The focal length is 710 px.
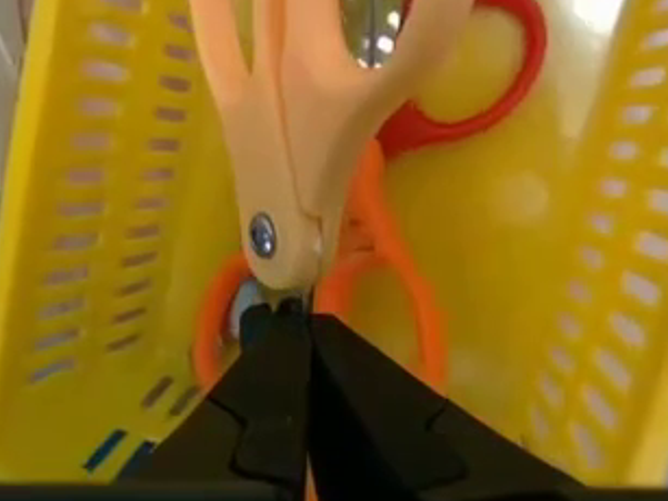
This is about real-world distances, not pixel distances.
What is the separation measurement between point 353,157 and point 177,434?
0.149 ft

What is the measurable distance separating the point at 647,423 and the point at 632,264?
0.029m

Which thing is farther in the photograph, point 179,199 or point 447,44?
point 179,199

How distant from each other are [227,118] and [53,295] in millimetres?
58

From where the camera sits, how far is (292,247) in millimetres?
102

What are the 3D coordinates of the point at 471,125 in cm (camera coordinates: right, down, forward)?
(2.8, -2.7, 15.4)

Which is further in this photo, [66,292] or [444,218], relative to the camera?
[444,218]

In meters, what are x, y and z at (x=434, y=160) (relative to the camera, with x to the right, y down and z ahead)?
(0.022, -0.020, 0.160)

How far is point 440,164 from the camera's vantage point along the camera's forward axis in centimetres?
16.0

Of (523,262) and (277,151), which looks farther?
(523,262)

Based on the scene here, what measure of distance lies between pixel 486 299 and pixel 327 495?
83 millimetres

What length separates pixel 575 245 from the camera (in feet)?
0.500

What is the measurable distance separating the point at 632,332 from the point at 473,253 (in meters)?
0.047

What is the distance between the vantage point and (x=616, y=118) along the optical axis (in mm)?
145

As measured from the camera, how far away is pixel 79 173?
0.133m

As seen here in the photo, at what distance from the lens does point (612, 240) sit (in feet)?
0.443

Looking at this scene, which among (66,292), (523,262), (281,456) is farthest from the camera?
(523,262)

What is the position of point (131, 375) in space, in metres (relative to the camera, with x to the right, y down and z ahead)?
(-0.048, 0.030, 0.165)

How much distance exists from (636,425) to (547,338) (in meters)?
0.048

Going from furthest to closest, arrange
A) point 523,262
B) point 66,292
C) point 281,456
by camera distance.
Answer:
point 523,262, point 66,292, point 281,456

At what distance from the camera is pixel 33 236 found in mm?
126

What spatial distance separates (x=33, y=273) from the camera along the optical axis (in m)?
0.129

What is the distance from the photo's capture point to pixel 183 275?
0.174m
